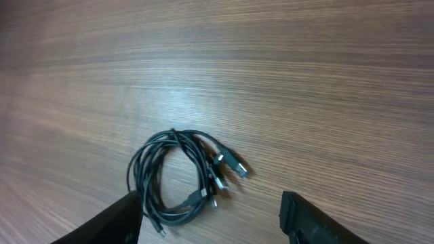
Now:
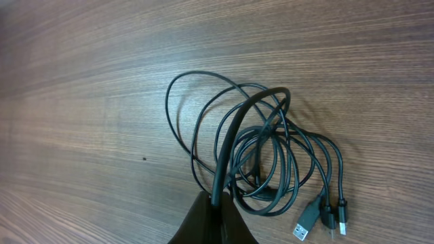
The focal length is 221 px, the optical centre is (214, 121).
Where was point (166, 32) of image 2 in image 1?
[206, 26]
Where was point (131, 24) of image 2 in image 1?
[166, 12]
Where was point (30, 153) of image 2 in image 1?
[27, 134]
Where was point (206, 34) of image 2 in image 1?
[253, 34]
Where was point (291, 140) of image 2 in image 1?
moved
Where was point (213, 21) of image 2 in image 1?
[264, 22]
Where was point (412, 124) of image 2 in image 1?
out of view
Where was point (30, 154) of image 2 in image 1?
[27, 136]
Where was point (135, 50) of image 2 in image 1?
[167, 41]
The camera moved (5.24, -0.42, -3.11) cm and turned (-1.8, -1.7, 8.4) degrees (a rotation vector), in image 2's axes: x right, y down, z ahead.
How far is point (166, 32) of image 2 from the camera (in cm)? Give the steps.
Match in image 1: (206, 26)
Lens distortion: small
Corrected for the turn = (206, 26) rotated by (1.8, 1.7, -8.4) degrees = (198, 20)
Parallax in x = 198 - 166 = 32 px
Pixels from centre = 198 - 214 = -16 px
Depth = (focal length × move right - pixels from centre × move ahead) / parallax = (221 × 5.24 - (-16) × (-3.11)) / 32 = (1158.04 - 49.76) / 32 = 1108.28 / 32 = 34.6 cm
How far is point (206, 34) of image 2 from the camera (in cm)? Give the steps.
Match in image 1: (253, 34)
Lens distortion: small
Corrected for the turn = (253, 34) rotated by (1.8, 1.7, -8.4) degrees = (246, 20)
Parallax in x = 246 - 206 = 40 px
Pixels from centre = 246 - 214 = 32 px
Depth = (focal length × move right - pixels from centre × move ahead) / parallax = (221 × 5.24 - 32 × (-3.11)) / 40 = (1158.04 - (-99.52)) / 40 = 1257.56 / 40 = 31.4 cm
